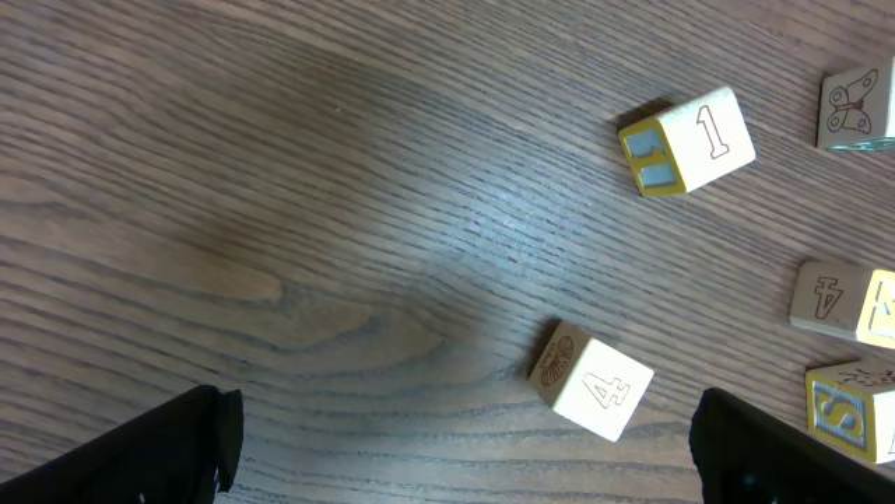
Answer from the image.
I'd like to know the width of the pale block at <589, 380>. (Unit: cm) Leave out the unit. 3.8
